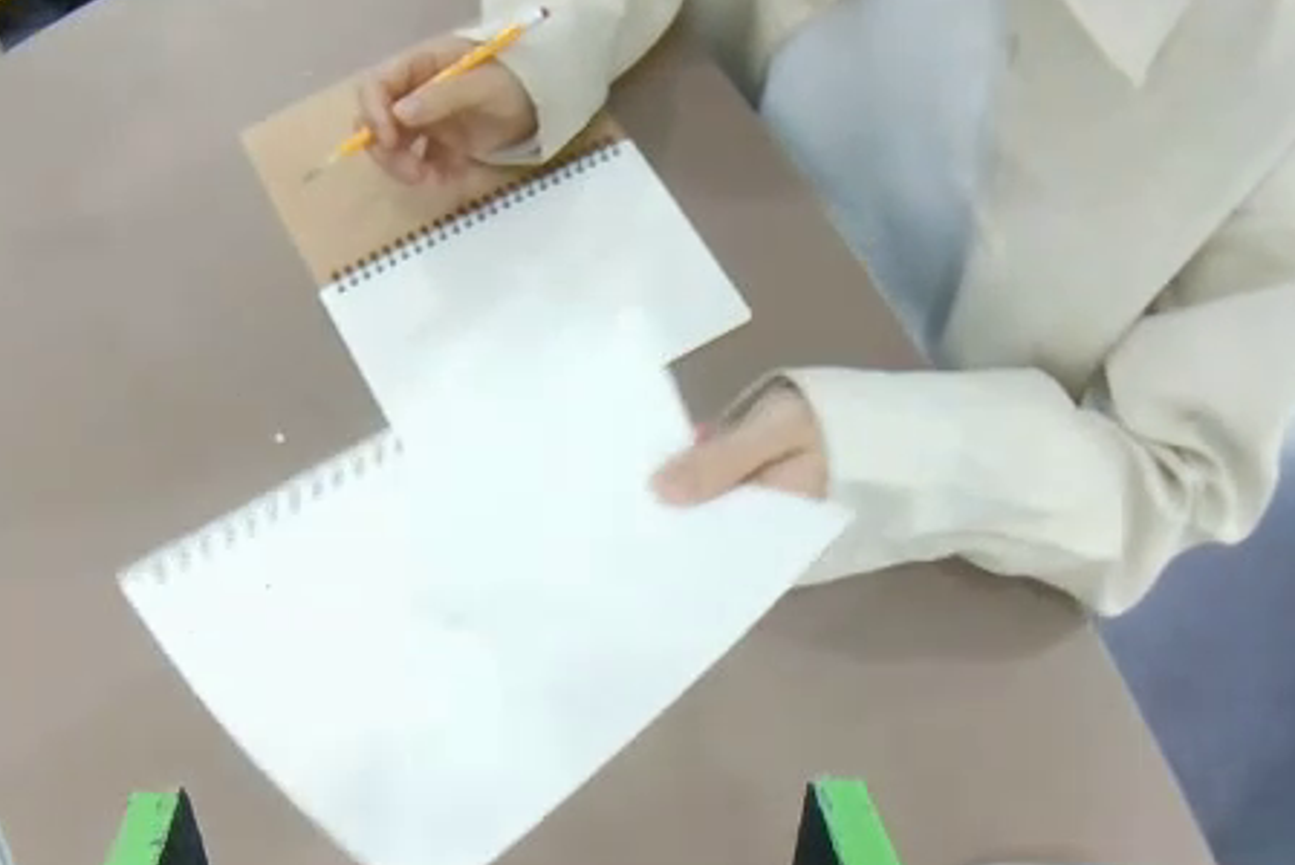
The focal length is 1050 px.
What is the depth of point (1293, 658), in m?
1.416
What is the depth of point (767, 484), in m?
0.466
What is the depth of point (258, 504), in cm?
55.8
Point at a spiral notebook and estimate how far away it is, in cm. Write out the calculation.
Position in the image: (579, 235)
Edge pixels: (327, 312), (640, 155)
Size in the image = sqrt((640 - 327)**2 + (312 - 155)**2) = 350 px
Real size ~ 20.9 cm
Depth = focal length * real size / size in the image = 1050 * 20.9 / 350 = 62.7 cm
